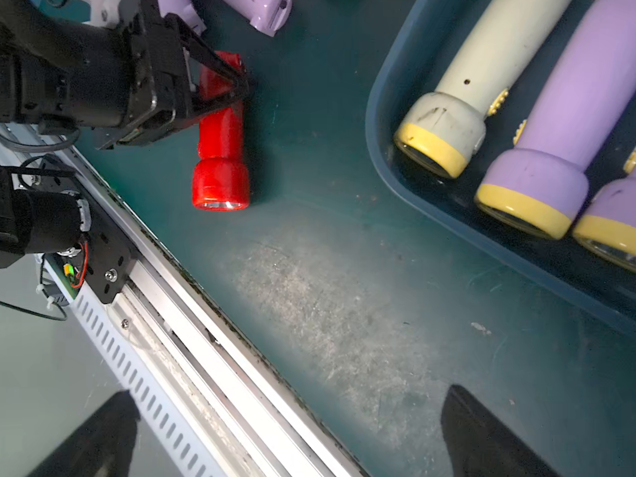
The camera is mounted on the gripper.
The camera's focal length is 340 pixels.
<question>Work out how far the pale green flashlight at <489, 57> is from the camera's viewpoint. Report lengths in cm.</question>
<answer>20.2</answer>
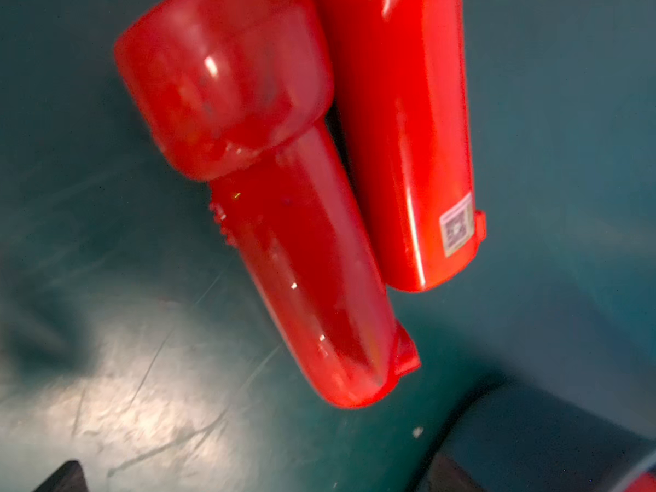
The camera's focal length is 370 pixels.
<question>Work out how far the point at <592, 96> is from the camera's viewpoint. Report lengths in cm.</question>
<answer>19.6</answer>
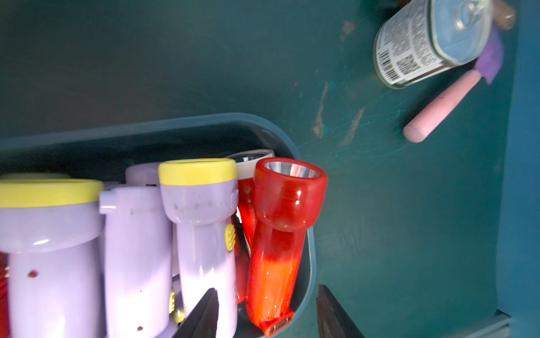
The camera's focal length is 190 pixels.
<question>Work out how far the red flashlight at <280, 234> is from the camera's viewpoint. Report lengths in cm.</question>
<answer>11.7</answer>
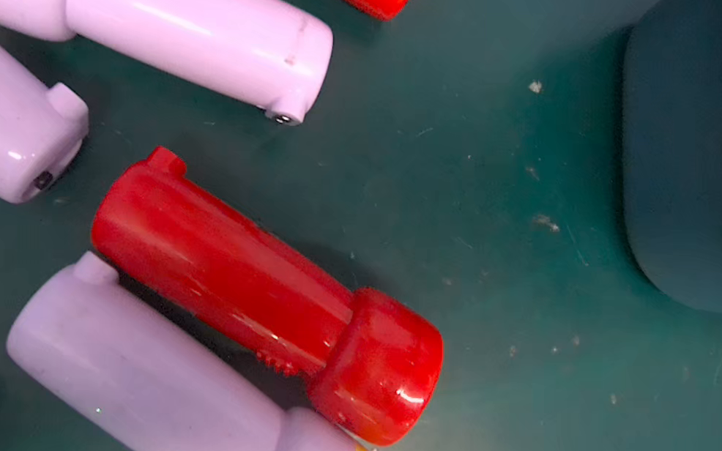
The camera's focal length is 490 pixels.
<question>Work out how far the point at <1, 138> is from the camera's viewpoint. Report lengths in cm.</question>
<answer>13.7</answer>
